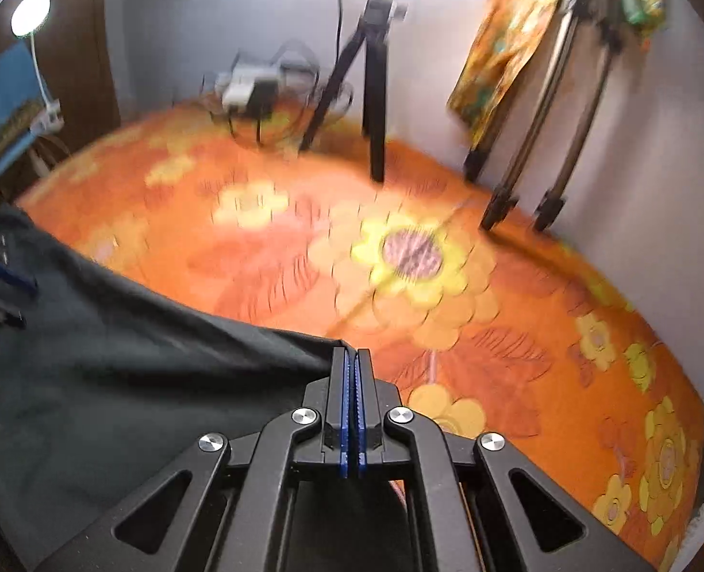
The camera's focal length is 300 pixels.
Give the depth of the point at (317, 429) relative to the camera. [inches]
Maybe 3.0 inches.
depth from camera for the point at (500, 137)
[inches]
About 10.2 inches.
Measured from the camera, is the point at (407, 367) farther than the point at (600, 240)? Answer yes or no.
no
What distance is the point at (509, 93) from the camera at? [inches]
Somewhere near 8.2 inches.
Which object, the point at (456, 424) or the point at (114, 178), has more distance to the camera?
My answer is the point at (114, 178).
